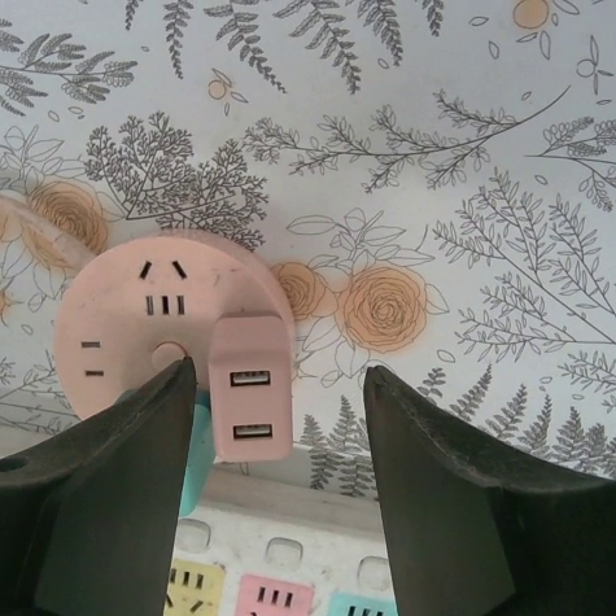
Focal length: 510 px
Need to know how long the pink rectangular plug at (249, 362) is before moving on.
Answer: 5 centimeters.
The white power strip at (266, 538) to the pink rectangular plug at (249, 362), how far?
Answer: 11 centimeters.
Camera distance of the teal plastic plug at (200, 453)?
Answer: 18 centimeters.
